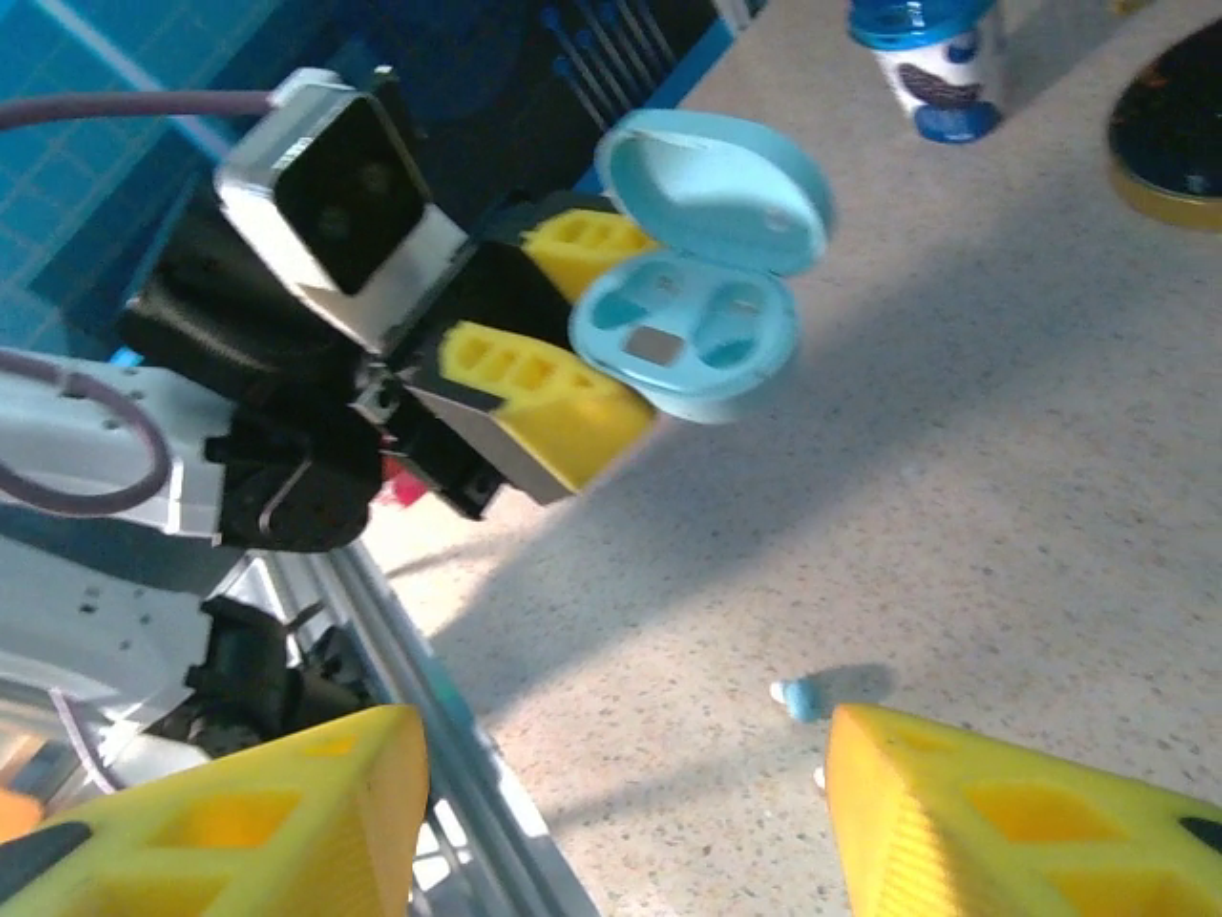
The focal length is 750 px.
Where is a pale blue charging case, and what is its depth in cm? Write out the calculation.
Pixel: (690, 323)
Opposite edges: (662, 410), (731, 116)
Size in the image = sqrt((731 - 662)^2 + (410 - 116)^2) = 302 px
Real size: about 6.5 cm
Distance from the camera = focal length * real size / size in the image = 750 * 6.5 / 302 = 16.1 cm
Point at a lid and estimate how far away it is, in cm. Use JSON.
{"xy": [718, 186], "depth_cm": 17.3}
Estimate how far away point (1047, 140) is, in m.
0.472
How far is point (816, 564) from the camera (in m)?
0.411
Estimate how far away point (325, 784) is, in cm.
7.0
